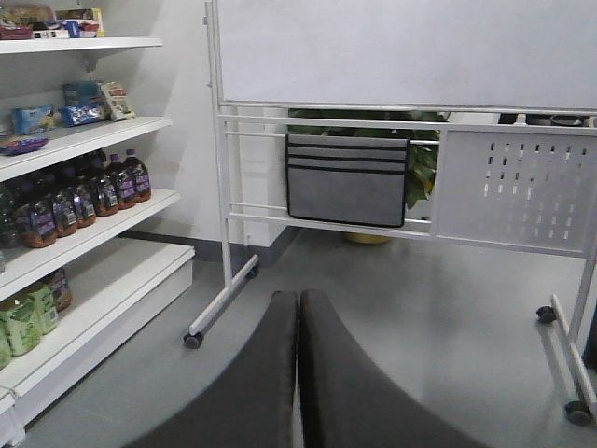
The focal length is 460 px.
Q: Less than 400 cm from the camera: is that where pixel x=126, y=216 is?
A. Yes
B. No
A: A
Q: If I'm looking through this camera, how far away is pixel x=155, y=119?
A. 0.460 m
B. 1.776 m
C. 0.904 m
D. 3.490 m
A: B
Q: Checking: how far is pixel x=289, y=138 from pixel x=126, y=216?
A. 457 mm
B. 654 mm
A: B
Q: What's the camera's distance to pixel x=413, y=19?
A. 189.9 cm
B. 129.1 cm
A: B
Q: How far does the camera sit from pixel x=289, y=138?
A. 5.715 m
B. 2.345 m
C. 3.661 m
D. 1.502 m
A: D
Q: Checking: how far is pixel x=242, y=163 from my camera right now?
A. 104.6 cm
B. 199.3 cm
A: B
